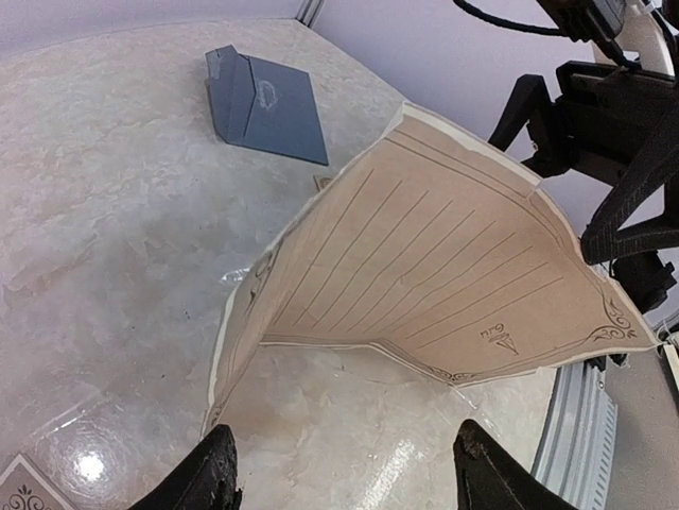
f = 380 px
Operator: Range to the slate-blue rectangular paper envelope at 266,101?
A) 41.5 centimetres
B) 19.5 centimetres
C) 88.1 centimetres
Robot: A
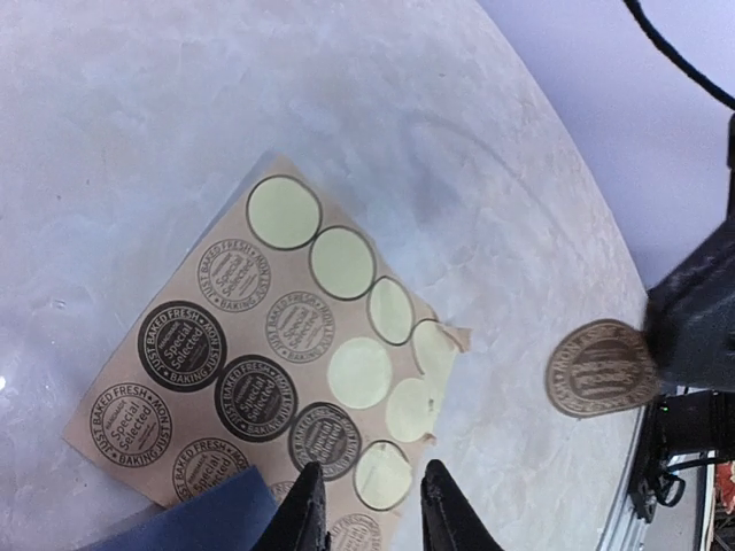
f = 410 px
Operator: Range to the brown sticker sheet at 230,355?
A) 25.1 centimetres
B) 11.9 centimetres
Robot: B
